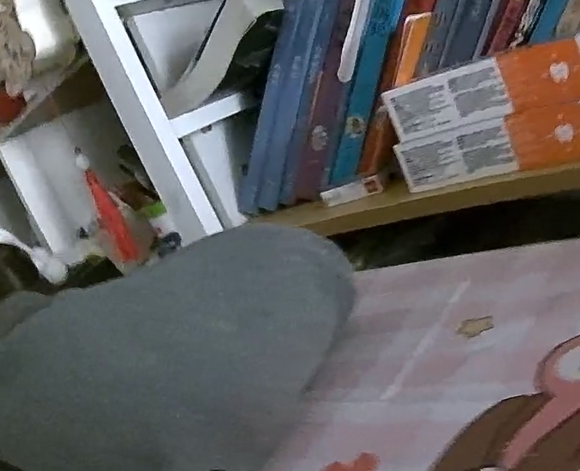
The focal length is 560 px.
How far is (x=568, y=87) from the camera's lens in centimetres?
32.6

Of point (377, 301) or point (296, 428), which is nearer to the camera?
point (296, 428)

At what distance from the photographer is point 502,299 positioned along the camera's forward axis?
0.967 feet

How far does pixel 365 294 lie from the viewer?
0.389 metres

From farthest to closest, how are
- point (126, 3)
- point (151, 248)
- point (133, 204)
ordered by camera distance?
1. point (133, 204)
2. point (151, 248)
3. point (126, 3)

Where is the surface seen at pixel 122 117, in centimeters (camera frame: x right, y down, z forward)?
(-15.7, -11.5, 51.7)

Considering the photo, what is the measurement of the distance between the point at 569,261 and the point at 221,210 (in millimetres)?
384

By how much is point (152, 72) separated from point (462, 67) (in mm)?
335

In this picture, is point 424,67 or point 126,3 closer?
point 424,67

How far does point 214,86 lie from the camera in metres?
0.506

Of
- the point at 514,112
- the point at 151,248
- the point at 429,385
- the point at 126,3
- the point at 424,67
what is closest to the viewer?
the point at 429,385

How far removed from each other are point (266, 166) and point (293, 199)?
1.71 inches

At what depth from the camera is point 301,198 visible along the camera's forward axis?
1.843 ft

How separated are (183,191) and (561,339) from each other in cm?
36.7

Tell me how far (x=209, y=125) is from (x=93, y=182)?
0.512ft

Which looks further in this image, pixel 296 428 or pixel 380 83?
pixel 380 83

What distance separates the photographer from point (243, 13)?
459 mm

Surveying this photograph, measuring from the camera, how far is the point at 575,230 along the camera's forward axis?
1.559 feet

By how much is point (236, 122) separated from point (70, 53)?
0.207 m

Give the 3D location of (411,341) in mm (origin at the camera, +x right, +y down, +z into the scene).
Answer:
(65, 56, 299)

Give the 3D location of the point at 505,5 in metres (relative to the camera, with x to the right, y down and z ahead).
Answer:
(0.151, -0.175, 0.377)

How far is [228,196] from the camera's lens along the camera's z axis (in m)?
0.609

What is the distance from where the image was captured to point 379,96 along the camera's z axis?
472 millimetres
